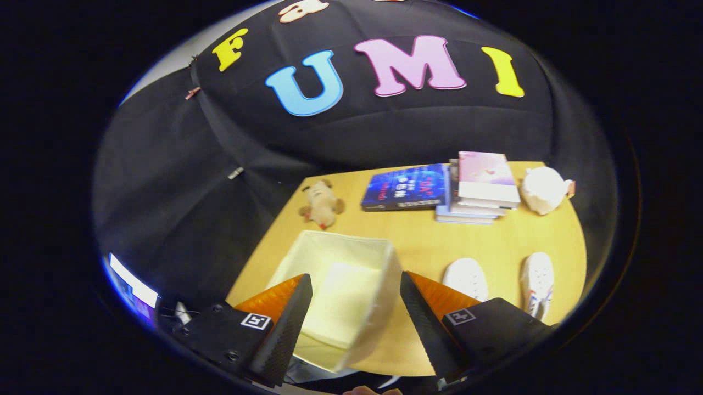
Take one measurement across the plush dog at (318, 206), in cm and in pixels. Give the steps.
Actual size ≈ 14.3 cm
Edge pixels: (303, 217), (335, 195)
Size in pixels = √((335 - 303)² + (217 - 195)²) = 39 px
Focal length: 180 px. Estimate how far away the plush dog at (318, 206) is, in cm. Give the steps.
Depth = focal length · actual size / size in pixels = 180 · 14.3 / 39 = 66.0 cm
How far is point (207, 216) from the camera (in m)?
0.71
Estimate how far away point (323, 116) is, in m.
0.70
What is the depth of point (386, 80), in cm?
52.4
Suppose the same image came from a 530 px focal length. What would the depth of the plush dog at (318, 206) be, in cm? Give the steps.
Depth = focal length · actual size / size in pixels = 530 · 14.3 / 39 = 194.3 cm
